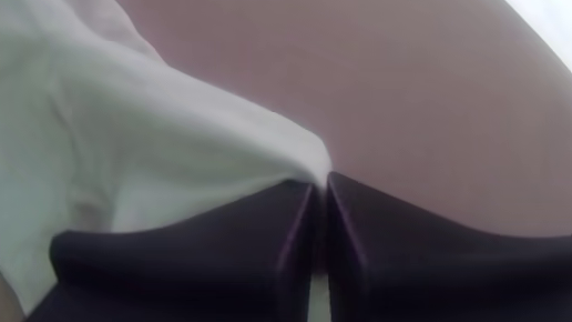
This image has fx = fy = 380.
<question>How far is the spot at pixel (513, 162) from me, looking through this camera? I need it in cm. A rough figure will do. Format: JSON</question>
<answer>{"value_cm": 23}</answer>
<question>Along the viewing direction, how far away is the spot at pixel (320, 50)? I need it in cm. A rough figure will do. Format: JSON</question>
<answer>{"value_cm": 22}</answer>
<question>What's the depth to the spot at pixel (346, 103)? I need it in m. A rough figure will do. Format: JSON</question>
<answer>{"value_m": 0.22}</answer>
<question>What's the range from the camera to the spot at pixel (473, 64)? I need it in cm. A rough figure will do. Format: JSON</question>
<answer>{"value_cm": 23}</answer>
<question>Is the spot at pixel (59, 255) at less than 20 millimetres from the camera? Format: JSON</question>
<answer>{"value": false}</answer>
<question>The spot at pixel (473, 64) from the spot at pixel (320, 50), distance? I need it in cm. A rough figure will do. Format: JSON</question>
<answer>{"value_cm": 11}</answer>
